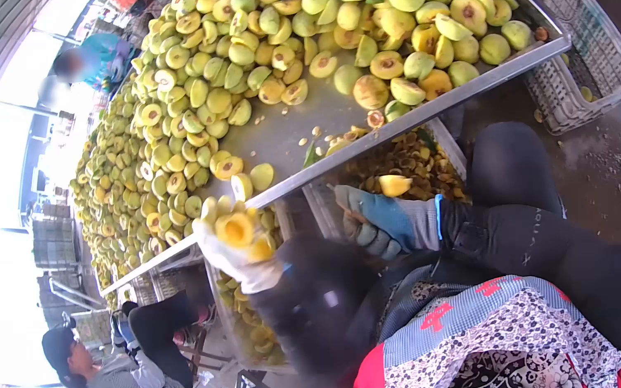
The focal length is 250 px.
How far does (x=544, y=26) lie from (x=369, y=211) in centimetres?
48.3

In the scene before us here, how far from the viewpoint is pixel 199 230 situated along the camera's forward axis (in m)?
0.34

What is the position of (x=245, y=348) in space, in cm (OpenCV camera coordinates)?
(-22.9, 52.9, 73.3)

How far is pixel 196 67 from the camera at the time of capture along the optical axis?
49.2 cm

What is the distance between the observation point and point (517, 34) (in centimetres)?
25.3

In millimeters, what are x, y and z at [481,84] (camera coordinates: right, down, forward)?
(246, -158, 280)

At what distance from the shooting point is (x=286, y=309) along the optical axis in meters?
0.33

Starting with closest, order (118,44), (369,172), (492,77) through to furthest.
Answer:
(492,77) → (369,172) → (118,44)

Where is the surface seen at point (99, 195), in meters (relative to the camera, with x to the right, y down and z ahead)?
(-0.869, 0.019, 0.774)

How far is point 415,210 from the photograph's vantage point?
28.3 cm

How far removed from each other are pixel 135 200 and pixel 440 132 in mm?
968

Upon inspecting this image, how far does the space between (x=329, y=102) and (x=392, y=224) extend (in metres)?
0.28

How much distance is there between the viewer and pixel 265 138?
0.53m

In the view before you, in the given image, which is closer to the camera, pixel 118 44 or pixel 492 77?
pixel 492 77

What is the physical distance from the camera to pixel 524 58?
9.24 inches

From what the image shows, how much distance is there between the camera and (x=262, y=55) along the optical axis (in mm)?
473

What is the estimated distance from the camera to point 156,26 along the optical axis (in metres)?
0.51

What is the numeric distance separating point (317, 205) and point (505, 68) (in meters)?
0.49

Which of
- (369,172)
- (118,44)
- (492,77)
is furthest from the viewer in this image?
(118,44)

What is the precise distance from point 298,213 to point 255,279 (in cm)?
41.3

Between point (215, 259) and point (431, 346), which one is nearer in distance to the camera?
point (431, 346)

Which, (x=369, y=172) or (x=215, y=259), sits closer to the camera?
(x=215, y=259)

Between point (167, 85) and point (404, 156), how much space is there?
0.62 meters
